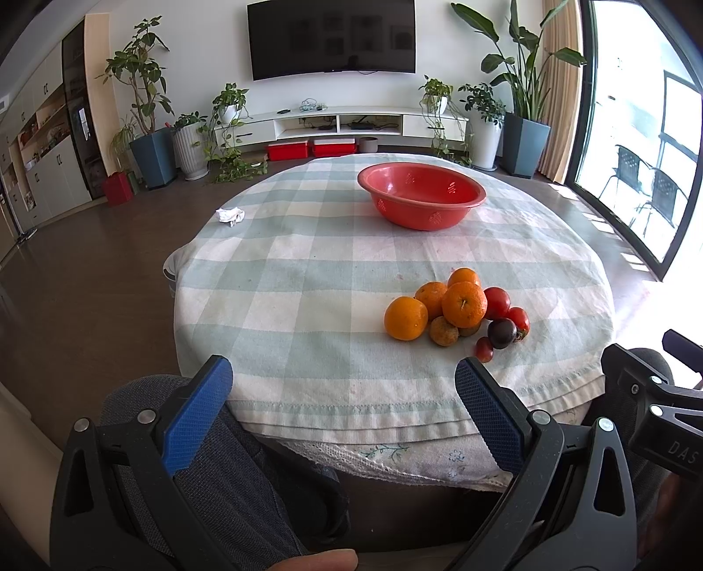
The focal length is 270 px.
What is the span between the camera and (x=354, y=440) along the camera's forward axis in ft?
0.611

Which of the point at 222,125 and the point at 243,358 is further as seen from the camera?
the point at 222,125

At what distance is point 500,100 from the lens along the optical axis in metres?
1.621

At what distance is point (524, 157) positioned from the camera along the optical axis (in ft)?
5.841

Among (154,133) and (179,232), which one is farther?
(154,133)

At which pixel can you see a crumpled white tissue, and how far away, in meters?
(231, 215), 0.423 meters

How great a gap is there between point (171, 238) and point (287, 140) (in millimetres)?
1297

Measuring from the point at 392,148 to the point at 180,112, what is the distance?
209.0 centimetres

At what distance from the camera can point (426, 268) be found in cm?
33.5

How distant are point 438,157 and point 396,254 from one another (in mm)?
1909

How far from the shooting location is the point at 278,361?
0.241 m

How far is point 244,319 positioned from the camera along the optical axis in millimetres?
281

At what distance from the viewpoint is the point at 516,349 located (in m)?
0.230

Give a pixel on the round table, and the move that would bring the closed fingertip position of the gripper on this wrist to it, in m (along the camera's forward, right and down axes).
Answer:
(308, 264), offset (0.215, -0.044, -0.057)

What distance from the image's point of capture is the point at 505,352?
23.0 centimetres

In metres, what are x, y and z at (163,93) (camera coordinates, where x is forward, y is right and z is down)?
(1.699, -1.732, -1.813)

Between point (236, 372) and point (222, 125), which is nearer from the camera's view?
point (236, 372)

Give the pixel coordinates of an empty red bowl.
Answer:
(422,200)

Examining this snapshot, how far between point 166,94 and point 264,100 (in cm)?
105.2

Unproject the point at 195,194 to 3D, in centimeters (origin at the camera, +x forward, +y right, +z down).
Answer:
(183.3, -116.1, -68.5)
